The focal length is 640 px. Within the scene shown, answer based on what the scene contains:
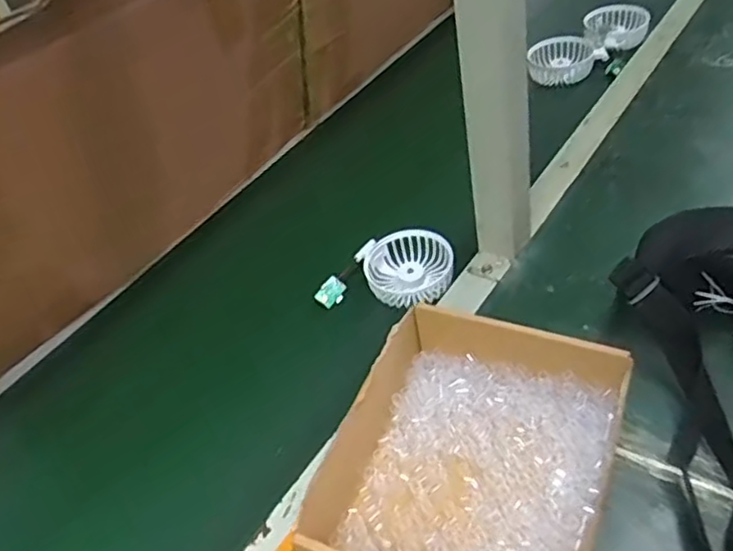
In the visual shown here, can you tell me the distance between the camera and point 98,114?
61.9cm

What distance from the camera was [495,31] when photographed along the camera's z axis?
0.48m

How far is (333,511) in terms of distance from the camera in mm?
440

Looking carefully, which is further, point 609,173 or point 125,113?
point 609,173

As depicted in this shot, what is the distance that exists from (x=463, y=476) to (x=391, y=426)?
0.226 feet

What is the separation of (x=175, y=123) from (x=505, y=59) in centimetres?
35.4

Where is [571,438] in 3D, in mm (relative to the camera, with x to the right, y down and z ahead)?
(149, 118, 450)

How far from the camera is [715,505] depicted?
1.386ft

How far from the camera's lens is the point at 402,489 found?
1.514ft

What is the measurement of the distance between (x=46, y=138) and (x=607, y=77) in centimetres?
66.9

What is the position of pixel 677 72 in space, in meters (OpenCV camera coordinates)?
(0.396, -0.257, 0.807)

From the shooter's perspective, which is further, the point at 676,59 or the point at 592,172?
the point at 676,59

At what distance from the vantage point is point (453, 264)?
63.6cm

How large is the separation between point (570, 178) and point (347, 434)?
1.355 feet

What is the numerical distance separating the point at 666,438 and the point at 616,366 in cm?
7.8

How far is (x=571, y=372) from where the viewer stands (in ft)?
1.54

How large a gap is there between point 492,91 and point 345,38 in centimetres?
40.6

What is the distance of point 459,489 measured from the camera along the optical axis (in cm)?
45.6

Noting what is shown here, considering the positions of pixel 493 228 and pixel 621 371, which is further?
pixel 493 228

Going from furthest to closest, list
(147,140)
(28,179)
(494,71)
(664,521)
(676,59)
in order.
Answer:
1. (676,59)
2. (147,140)
3. (28,179)
4. (494,71)
5. (664,521)

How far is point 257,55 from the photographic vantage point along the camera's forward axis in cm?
74.8

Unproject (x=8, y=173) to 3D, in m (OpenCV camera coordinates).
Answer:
(-0.309, -0.087, 0.569)

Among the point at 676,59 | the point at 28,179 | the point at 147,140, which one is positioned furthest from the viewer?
the point at 676,59
